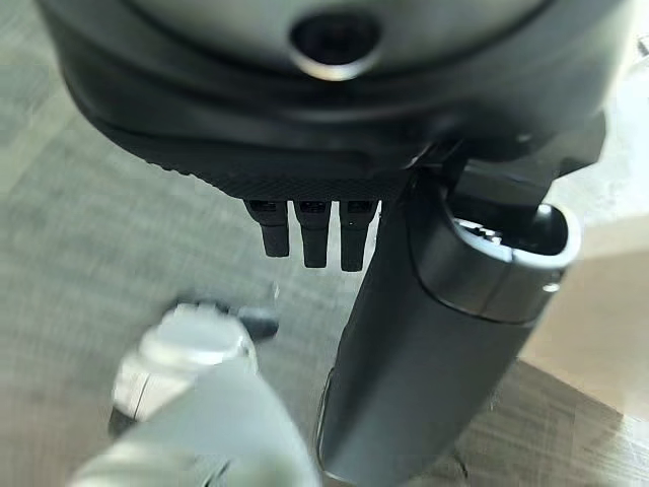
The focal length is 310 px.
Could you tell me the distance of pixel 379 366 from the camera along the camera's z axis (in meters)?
0.084

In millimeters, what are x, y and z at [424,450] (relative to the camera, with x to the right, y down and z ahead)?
(25, 58, 93)

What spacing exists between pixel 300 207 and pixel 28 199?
23.35 inches

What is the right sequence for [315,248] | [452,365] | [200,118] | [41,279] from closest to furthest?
[200,118], [452,365], [315,248], [41,279]

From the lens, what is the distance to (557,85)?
0.048 metres

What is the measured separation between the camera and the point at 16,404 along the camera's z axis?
458mm

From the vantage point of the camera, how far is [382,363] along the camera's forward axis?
0.274ft

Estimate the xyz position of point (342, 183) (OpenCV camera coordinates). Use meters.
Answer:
(0.001, -0.021, 0.090)

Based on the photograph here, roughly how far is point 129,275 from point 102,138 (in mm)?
243

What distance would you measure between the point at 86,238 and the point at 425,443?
0.624 meters

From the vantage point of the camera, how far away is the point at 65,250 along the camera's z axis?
502mm

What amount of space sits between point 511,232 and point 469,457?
958mm

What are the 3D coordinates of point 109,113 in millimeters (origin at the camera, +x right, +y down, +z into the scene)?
(-41, -25, 54)

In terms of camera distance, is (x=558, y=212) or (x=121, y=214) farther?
(x=121, y=214)

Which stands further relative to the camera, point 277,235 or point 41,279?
point 41,279

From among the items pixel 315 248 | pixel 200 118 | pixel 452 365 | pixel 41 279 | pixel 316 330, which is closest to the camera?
pixel 200 118

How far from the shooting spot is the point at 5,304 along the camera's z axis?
46.3 centimetres

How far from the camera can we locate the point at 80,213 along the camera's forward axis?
1.690 feet

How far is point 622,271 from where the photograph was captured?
1.255 feet

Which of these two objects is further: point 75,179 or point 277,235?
point 75,179

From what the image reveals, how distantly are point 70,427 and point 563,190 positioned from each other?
1573 millimetres

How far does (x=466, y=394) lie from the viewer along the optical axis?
0.260ft

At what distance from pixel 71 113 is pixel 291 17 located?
69.0 cm
